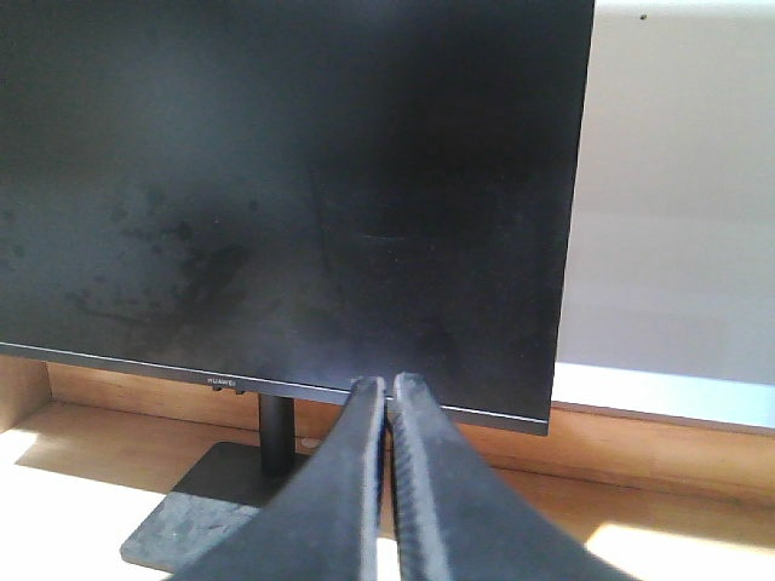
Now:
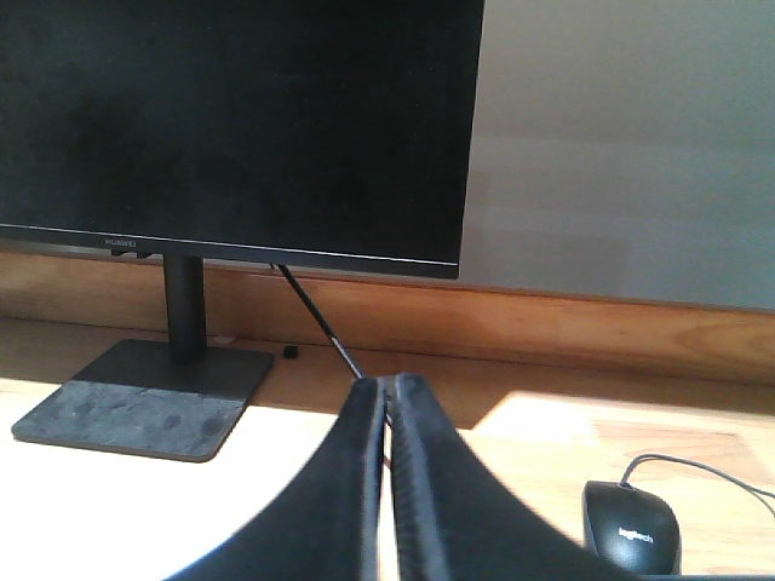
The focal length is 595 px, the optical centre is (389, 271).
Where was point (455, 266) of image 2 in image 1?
[546, 424]
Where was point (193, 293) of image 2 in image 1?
[284, 409]
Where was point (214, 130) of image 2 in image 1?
[309, 284]
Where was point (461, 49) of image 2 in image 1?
[552, 218]
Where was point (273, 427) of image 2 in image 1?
hidden
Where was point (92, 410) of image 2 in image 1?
[191, 531]
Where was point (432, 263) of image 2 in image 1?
[523, 419]
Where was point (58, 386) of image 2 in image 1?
[161, 498]
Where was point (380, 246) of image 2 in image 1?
[468, 398]
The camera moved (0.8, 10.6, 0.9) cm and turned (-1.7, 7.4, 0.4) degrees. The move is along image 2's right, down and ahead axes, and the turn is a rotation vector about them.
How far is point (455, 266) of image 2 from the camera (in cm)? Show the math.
In image 1: (546, 424)
Lens distortion: small
Without the rotation = (546, 424) rotated by (1.7, -7.4, -0.4) degrees = (466, 401)
Shift in y = 401 - 266 = 135 px
Pixels from centre = 401 - 271 = 130 px
Depth = (focal length × move down - pixels from centre × move ahead) / shift = (595 × 10.6 - 130 × 0.9) / 135 = (6307 - 117) / 135 = 6190 / 135 = 45.9 cm
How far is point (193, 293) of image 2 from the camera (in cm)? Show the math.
In image 1: (284, 409)
Lens distortion: small
Without the rotation = (284, 409) rotated by (1.7, -7.4, -0.4) degrees = (204, 396)
Shift in y = 396 - 293 = 103 px
Pixels from centre = 396 - 271 = 125 px
Depth = (focal length × move down - pixels from centre × move ahead) / shift = (595 × 10.6 - 125 × 0.9) / 103 = (6307 - 112.5) / 103 = 6194.5 / 103 = 60.1 cm
